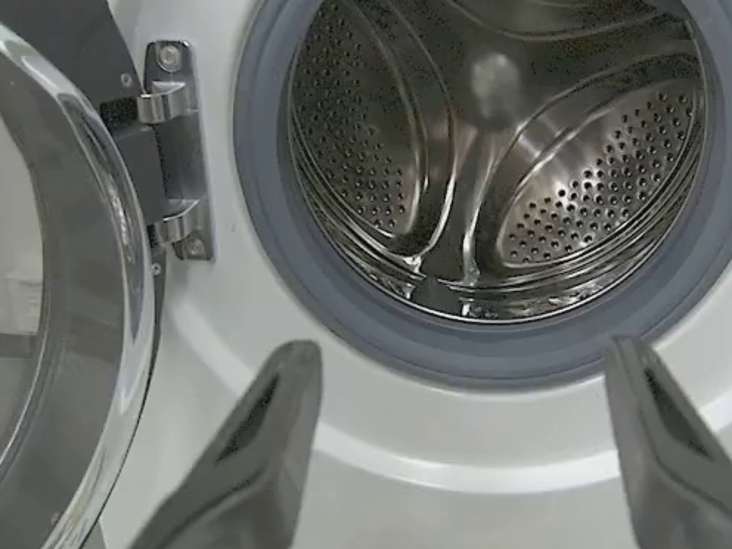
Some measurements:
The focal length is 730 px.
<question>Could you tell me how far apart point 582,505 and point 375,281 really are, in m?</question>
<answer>Somewhere around 0.231 m.</answer>
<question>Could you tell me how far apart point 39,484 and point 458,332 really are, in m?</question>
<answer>Somewhere around 0.287 m.</answer>
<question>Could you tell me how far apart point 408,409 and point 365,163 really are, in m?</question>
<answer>Somewhere around 0.370 m.</answer>
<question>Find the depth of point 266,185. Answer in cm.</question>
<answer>I'd estimate 49.0 cm.</answer>
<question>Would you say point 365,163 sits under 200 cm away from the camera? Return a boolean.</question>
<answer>True</answer>
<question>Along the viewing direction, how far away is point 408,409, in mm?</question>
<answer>It's 535 mm away.</answer>
